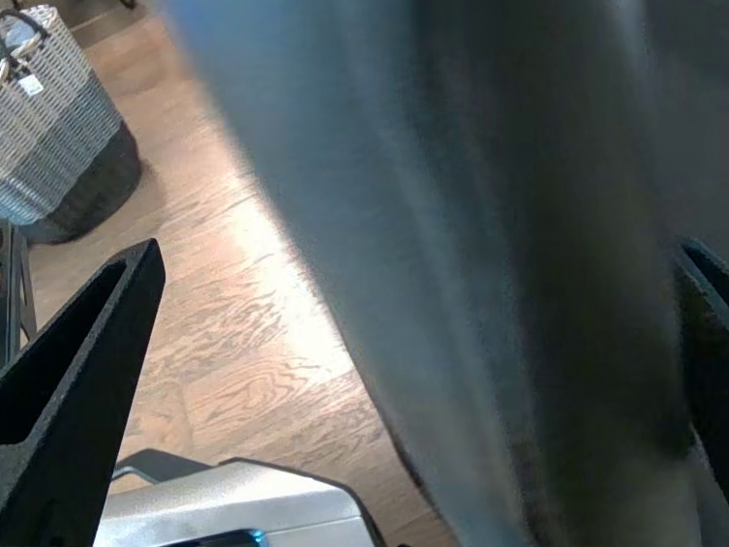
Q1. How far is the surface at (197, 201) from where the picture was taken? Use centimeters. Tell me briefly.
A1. From where the picture was taken, the surface at (197, 201) is about 137.9 centimeters away.

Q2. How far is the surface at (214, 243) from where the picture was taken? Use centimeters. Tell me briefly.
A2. From where the picture was taken, the surface at (214, 243) is about 126.7 centimeters away.

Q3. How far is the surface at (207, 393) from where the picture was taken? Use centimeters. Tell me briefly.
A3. From where the picture was taken, the surface at (207, 393) is about 101.7 centimeters away.

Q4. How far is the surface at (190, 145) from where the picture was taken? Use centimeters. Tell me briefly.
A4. From where the picture was taken, the surface at (190, 145) is about 153.6 centimeters away.

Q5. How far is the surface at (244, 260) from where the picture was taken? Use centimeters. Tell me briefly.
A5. From where the picture was taken, the surface at (244, 260) is about 120.2 centimeters away.

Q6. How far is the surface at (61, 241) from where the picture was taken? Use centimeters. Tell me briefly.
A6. From where the picture was taken, the surface at (61, 241) is about 140.3 centimeters away.

